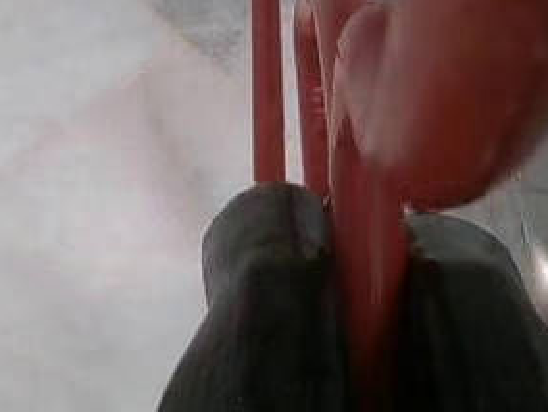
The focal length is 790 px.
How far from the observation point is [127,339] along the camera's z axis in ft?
2.53

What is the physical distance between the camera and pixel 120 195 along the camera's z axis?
0.72 metres

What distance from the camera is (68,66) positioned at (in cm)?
68.1

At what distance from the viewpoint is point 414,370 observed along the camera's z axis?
0.227ft

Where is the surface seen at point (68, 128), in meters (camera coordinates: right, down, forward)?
(-0.185, -0.071, 0.699)

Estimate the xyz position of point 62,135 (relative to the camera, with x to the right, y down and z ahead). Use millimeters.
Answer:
(-191, -64, 701)

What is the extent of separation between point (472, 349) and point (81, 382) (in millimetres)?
773

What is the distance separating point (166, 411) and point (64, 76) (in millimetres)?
655

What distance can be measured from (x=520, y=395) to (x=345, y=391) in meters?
0.01

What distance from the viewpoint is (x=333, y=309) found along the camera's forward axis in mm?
70

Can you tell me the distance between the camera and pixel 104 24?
0.67 metres

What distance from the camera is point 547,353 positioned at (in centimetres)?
6.7

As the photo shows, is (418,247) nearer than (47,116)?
Yes

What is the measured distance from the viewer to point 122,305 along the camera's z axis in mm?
758

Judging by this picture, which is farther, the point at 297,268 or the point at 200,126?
the point at 200,126

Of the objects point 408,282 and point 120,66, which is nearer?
point 408,282

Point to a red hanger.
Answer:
[323, 52]

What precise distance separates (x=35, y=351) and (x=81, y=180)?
184 mm
